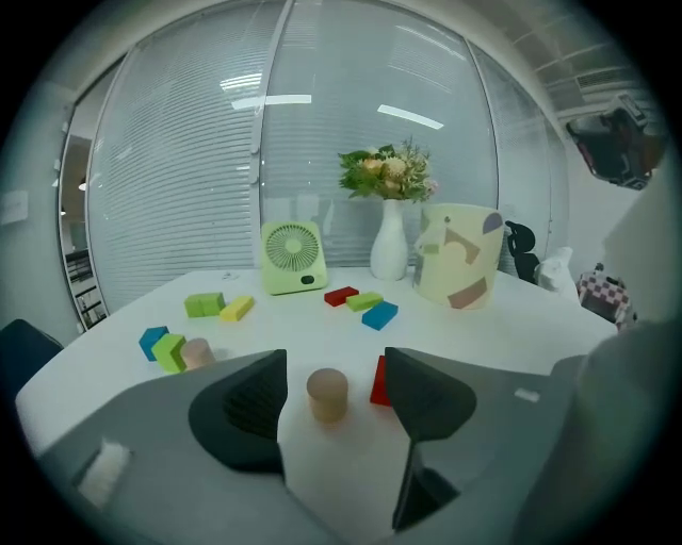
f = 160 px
Which is farther from the spot the photo was taken from, point x=307, y=137 or point x=335, y=294?
Point x=307, y=137.
Point to any container, then give the depth in cm.
x=457, y=256, 23.7 cm
Give the depth of the tan cylinder block at x=328, y=394 relative to the camera.
~9.0 cm.
